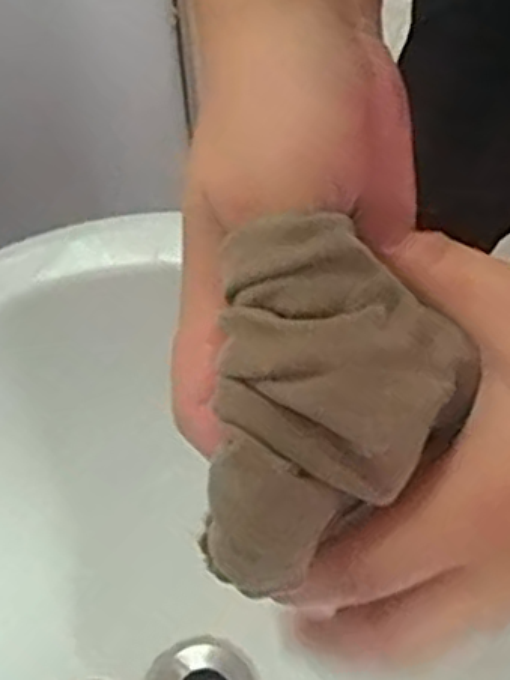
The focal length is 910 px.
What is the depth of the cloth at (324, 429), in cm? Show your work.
Opposite edges: (280, 214), (280, 594)
Physical span ≈ 10.1 cm
Span in the image = 594 − 214 = 380 px
Distance from the camera = focal length × physical span ÷ span in the image = 910 × 10.1 ÷ 380 = 24.2 cm
